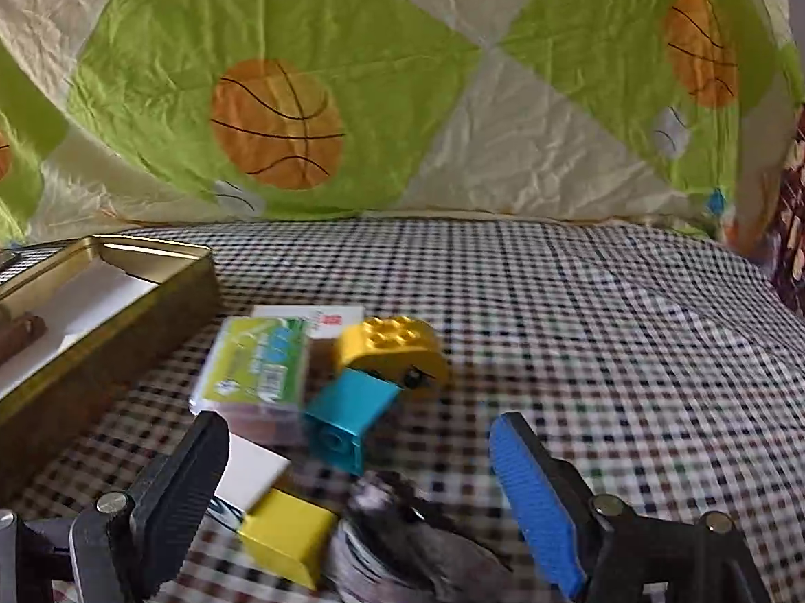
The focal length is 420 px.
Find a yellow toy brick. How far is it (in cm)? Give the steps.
Location: (400, 351)
Opposite edges: (341, 335), (447, 364)
Apparent span = sqrt((447 - 341)^2 + (364 - 335)^2) = 110 px
Physical span: about 6.0 cm
Distance from the camera = focal length * physical span / apparent span = 420 * 6.0 / 110 = 22.9 cm
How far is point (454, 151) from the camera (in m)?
0.436
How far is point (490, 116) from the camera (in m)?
0.411
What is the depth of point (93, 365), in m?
0.217
